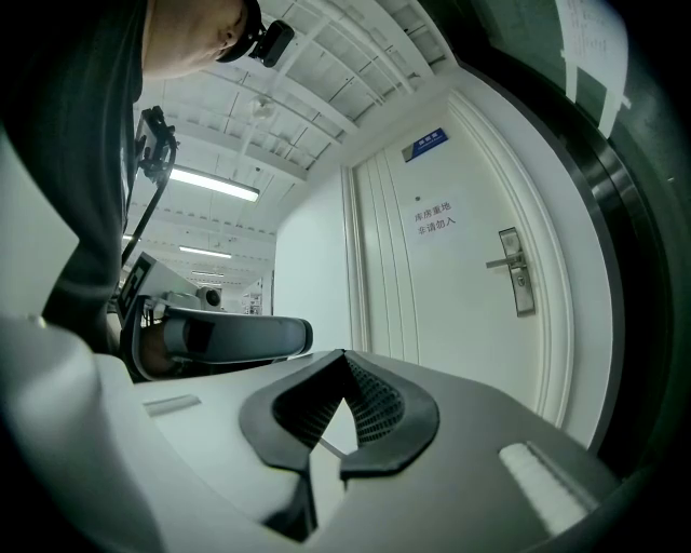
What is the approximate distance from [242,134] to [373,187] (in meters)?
1.597

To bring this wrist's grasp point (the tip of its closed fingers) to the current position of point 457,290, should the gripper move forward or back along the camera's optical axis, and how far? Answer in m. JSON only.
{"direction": "forward", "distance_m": 0.488}

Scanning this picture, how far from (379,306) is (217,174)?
250.7 cm

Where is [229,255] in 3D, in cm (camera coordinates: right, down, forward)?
(-260.6, -36.2, 329.2)

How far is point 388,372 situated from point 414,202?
91.0 centimetres

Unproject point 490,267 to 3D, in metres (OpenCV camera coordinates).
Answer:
(0.534, -0.014, 0.473)

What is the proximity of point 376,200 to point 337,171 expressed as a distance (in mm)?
624

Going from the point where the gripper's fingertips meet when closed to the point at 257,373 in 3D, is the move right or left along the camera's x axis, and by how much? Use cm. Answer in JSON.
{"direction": "left", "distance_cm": 3.6}

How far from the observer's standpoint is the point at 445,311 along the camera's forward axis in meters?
0.614

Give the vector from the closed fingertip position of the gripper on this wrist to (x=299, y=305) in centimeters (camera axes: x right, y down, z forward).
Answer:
(-38.3, 24.9, 130.6)

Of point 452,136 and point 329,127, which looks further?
point 329,127

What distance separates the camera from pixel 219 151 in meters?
1.273

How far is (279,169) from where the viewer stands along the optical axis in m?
1.672

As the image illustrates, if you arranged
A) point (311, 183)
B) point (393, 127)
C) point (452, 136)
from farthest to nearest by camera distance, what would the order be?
1. point (311, 183)
2. point (393, 127)
3. point (452, 136)

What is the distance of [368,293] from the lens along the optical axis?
0.929 metres

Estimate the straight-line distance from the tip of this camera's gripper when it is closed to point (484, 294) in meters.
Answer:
0.686

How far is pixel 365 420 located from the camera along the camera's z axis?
7.7 centimetres

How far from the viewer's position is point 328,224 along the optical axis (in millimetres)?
1280

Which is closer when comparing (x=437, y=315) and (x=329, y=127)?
(x=437, y=315)

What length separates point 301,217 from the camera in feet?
5.519

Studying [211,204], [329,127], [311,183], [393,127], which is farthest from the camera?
[211,204]

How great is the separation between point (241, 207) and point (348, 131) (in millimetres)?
2152

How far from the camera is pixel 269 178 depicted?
6.332ft

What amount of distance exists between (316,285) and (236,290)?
13.618 ft

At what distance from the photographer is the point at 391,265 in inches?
33.55

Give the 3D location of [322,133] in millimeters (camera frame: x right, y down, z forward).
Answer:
(-211, -1386, 1347)

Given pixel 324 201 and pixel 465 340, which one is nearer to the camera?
pixel 465 340
